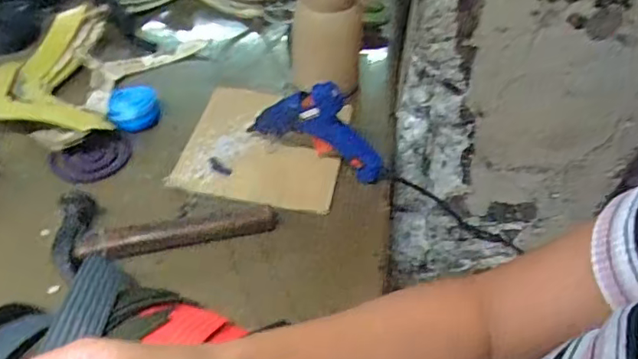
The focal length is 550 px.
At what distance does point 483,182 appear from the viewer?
53.5cm

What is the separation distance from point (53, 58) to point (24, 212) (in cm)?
26.8

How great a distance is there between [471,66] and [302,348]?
26.2 cm

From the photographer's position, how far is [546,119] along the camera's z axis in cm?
47.1

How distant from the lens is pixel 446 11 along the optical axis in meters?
0.423

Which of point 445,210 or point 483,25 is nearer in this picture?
point 483,25

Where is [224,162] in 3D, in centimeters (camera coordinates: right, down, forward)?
(-9.5, -1.7, 54.9)

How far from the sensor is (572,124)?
1.551 ft

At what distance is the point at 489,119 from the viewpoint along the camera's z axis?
0.476 metres

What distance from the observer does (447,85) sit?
1.560ft

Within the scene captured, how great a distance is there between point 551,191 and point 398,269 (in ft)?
0.650

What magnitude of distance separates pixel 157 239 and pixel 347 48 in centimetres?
29.6

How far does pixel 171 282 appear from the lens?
1.472ft

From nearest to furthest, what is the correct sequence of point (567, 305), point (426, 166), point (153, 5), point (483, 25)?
point (567, 305) → point (483, 25) → point (426, 166) → point (153, 5)

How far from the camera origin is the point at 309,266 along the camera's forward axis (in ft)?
1.556

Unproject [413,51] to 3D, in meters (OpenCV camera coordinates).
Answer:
(0.082, -0.112, 0.491)

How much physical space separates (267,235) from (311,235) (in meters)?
0.039

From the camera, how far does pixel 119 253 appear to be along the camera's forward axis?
461 mm

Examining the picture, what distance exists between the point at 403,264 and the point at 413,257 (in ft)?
0.048

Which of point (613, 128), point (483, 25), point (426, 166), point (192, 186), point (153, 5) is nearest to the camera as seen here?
point (483, 25)

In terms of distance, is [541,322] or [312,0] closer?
[541,322]

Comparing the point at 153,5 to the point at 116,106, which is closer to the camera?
the point at 116,106

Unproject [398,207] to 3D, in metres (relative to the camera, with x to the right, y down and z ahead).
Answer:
(0.090, 0.032, 0.631)
